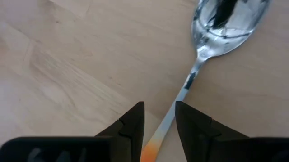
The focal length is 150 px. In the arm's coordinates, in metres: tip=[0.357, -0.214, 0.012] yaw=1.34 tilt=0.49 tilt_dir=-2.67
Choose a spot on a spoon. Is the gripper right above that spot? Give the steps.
Spoon: at (198, 63)
Spot straight below the gripper: (163, 103)
Gap right in the image ≈ 0.028 m
Gap up in the image ≈ 0.033 m
Image right, in the arm's axes = (cos(yaw), sin(yaw)) = (cos(1.34), sin(1.34)) = (0.229, 0.973)
Image up, in the arm's axes = (-sin(yaw), cos(yaw)) = (-0.973, 0.229)
Move = gap right · image right + gap up · image up = 0.028 · (0.229, 0.973) + 0.033 · (-0.973, 0.229) = (-0.026, 0.035) m
New position = tip + move = (0.357, -0.214) + (-0.026, 0.035) = (0.331, -0.179) m
Length of the move = √((-0.026)² + 0.035²) = 0.044 m
Lined up (within 0.02 m)? 0.044 ≥ 0.02, so no
